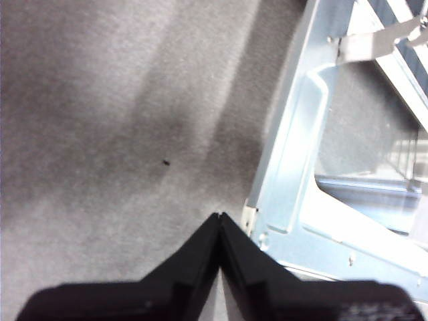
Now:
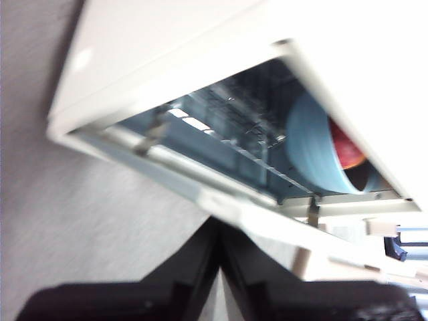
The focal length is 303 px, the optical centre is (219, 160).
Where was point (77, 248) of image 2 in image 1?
[275, 109]
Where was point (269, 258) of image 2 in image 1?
on the gripper
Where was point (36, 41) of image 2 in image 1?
out of view
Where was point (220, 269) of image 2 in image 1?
on the gripper
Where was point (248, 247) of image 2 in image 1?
on the gripper
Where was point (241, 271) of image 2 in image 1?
on the gripper
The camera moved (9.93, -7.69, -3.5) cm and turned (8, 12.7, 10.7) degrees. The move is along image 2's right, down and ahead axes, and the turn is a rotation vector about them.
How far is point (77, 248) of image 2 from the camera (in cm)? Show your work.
Match in image 1: (275, 109)
Lens distortion: small
With the camera's turn undone = (275, 109) rotated by (-8, -12.7, -10.7) degrees = (201, 149)
Disparity in x = 201 − 77 = 124 px
Pixels from centre = 201 − 219 = -18 px
Depth = (focal length × move right − pixels from centre × move ahead) ÷ disparity = (303 × 9.93 − (-18) × (-3.5)) ÷ 124 = (3008.79 − 63) ÷ 124 = 2945.79 ÷ 124 = 23.8 cm
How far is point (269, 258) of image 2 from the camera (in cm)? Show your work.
Match in image 1: it moves with the camera, so can't triangulate
Estimated depth ≈ 9.0 cm
